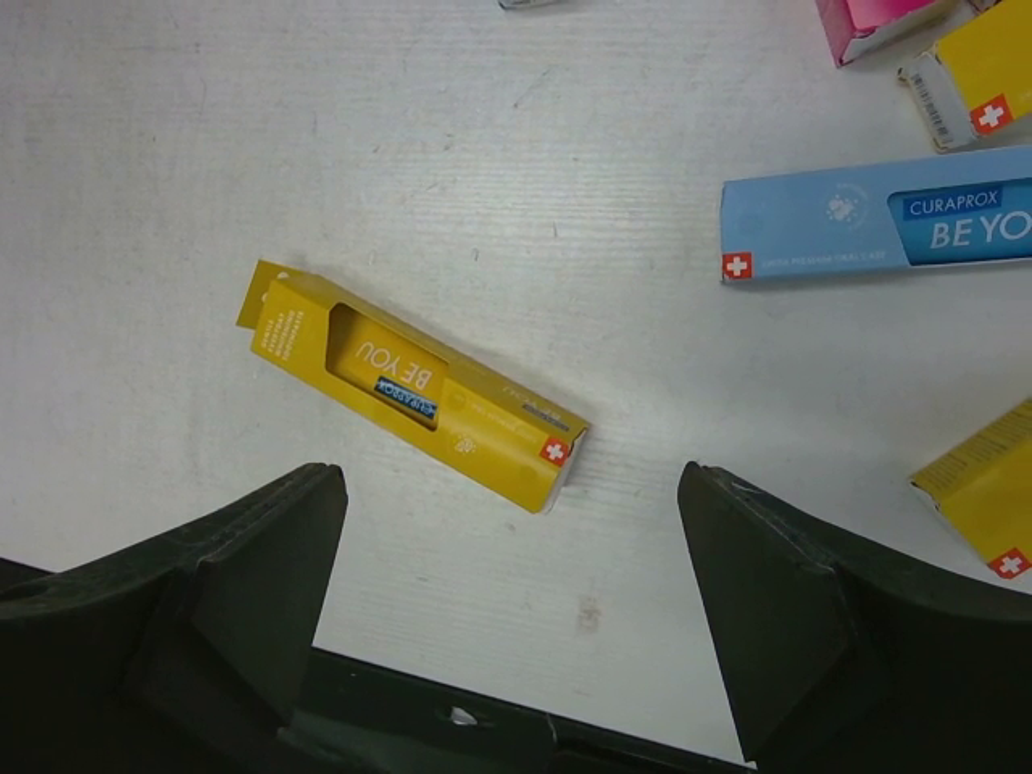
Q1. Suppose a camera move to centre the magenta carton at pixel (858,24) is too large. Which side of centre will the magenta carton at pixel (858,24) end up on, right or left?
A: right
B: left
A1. B

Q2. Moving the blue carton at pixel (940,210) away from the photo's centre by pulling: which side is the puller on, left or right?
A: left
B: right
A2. B

